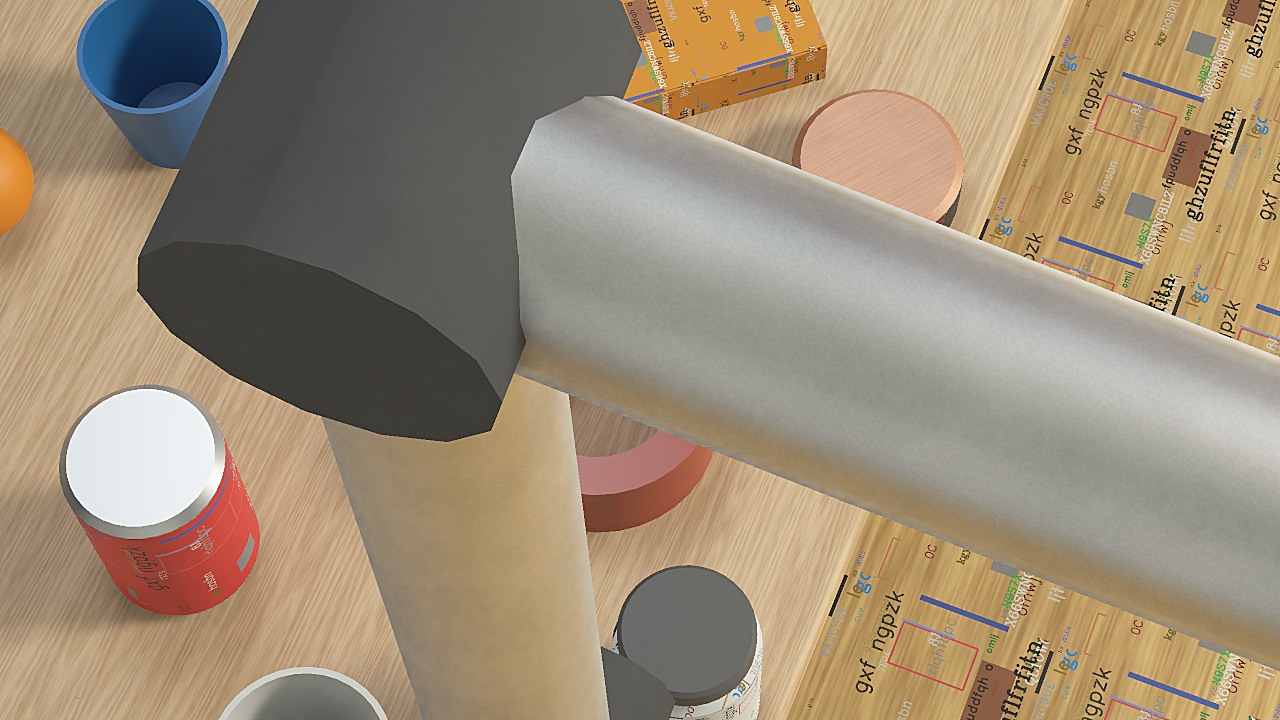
<question>Can you tell how far the cup at x=154, y=70 is from the camera in m?</question>
<answer>About 1.39 m from the camera.</answer>
<question>Of the jar at x=695, y=642 and point x=632, y=347, which lies nearer to the camera?</question>
<answer>Going with point x=632, y=347.</answer>
<question>Depth reading at the can at x=160, y=499 in m?</question>
<answer>Somewhere near 1.19 m.</answer>
<question>How far off is point x=497, y=310 from whoever took this picture in m?</question>
<answer>Close to 0.58 m.</answer>
